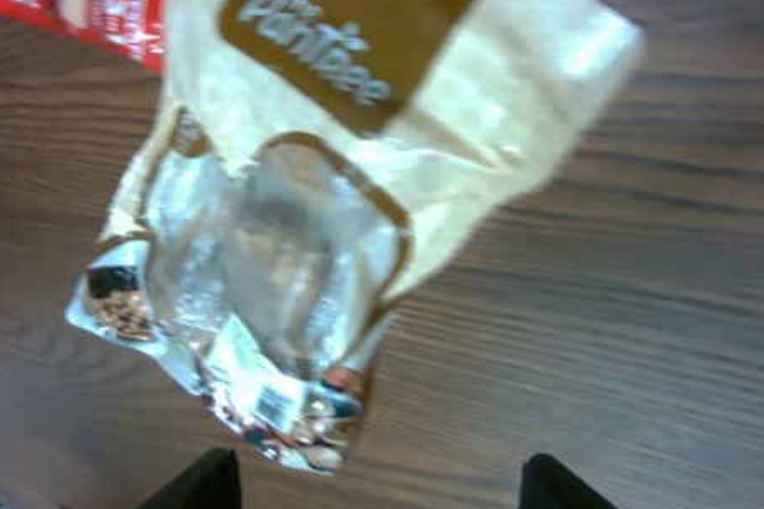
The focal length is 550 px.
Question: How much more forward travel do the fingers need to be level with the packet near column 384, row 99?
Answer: Still 3.7in.

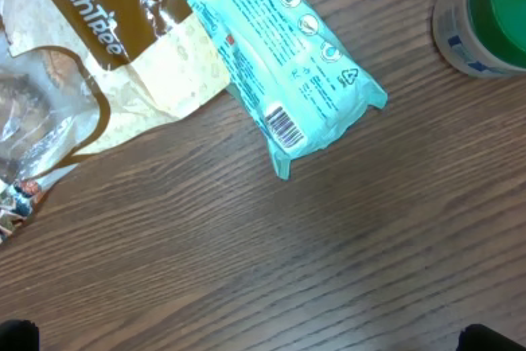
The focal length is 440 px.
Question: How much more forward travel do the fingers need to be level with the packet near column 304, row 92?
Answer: Still 7.0in.

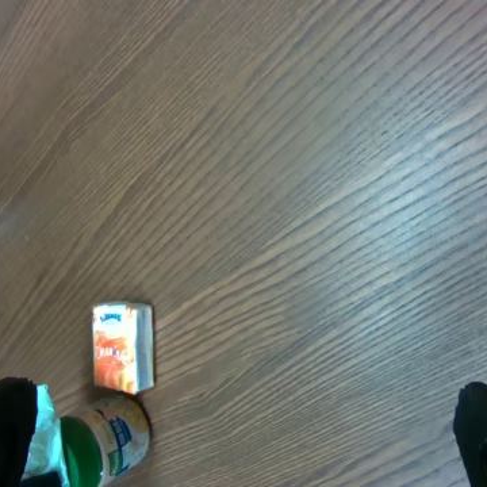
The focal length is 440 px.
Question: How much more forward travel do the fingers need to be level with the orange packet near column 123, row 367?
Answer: Still 9.0in.

